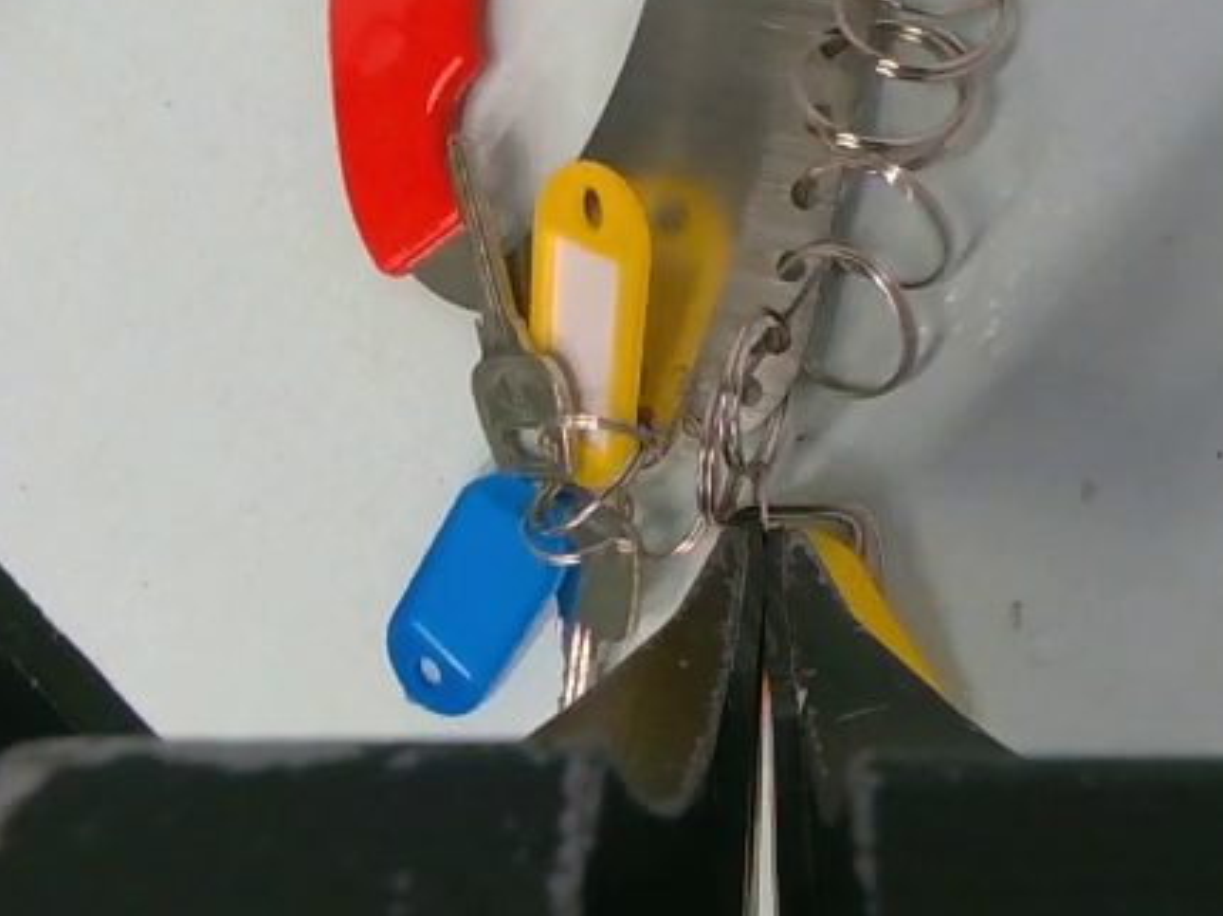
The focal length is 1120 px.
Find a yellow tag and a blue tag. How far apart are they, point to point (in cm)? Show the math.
Yellow tag: at (689, 226), depth ≈ 15.7 cm
Blue tag: at (467, 615), depth ≈ 17.8 cm
Gap in the image plane ≈ 6.9 cm
Depth gap = 17.8 − 15.7 = 2.1 cm
Total distance = √(gap in the image plane² + depth gap²) = √(6.9² + 2.1²) = 7.2 cm
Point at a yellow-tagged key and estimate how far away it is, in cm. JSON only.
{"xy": [595, 246], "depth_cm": 15.1}
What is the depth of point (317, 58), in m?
0.182
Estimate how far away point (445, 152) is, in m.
0.172
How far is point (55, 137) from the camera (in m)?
0.202
